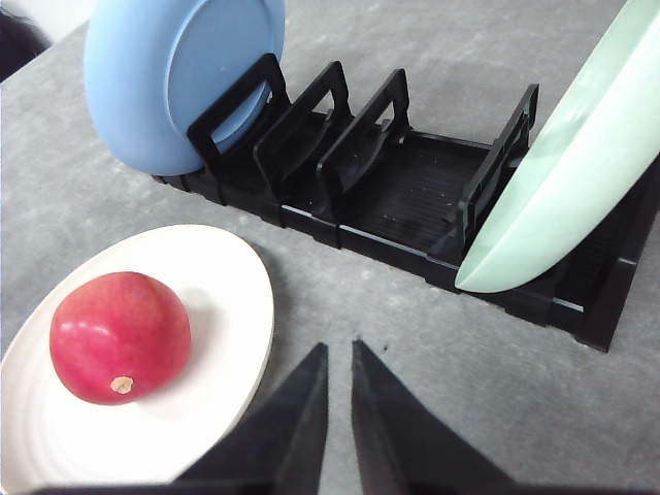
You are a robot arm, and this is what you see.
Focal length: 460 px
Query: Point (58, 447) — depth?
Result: Roughly 302 mm from the viewpoint.
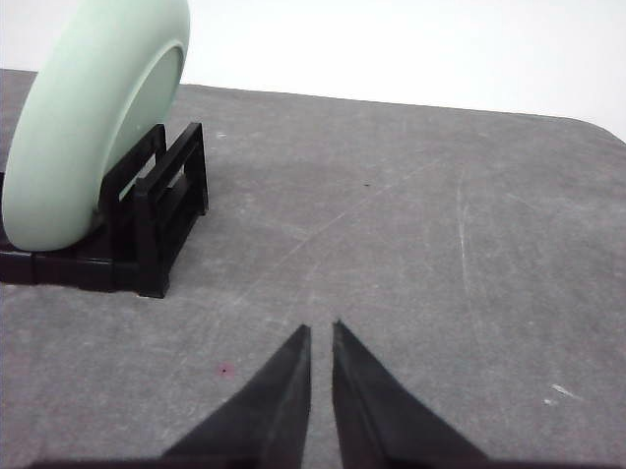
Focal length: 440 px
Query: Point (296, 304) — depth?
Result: Roughly 302 mm from the viewpoint.
